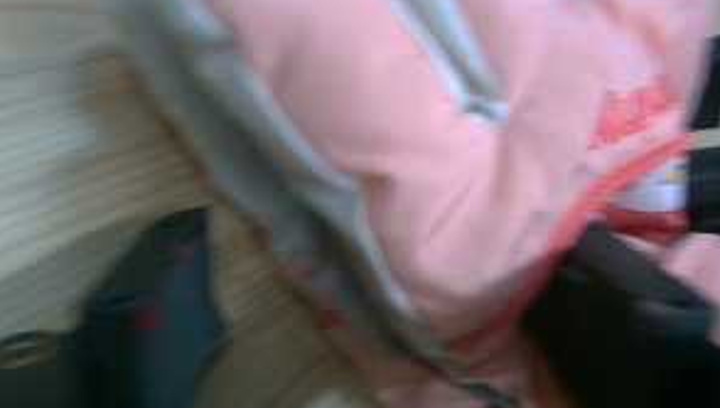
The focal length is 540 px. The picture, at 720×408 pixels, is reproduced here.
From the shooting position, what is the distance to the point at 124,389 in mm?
63

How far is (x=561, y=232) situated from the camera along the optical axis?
85 millimetres

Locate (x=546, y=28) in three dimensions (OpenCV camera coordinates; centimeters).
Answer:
(3.0, -2.8, 9.0)

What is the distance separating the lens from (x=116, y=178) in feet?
0.343

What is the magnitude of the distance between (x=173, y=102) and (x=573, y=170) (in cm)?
6.6

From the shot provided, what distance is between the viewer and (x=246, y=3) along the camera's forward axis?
73 millimetres

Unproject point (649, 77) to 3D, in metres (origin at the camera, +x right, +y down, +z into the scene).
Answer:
(0.056, -0.024, 0.108)

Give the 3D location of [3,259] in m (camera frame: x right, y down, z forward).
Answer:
(-0.063, 0.010, 0.089)

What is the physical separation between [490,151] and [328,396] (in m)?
0.062

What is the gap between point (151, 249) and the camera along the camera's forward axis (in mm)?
76

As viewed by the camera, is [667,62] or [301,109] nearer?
[301,109]

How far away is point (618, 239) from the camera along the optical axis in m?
0.086

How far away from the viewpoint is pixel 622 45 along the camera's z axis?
0.355 feet

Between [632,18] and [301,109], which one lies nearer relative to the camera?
[301,109]

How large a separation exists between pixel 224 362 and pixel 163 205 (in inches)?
1.36

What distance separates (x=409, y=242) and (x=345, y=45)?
0.031 m

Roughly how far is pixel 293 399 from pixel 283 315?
0.017 m

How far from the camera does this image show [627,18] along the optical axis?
11.0cm

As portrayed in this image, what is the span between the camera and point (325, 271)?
0.093 metres

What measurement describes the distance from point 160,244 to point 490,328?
5.3 cm

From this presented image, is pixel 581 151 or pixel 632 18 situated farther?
pixel 632 18
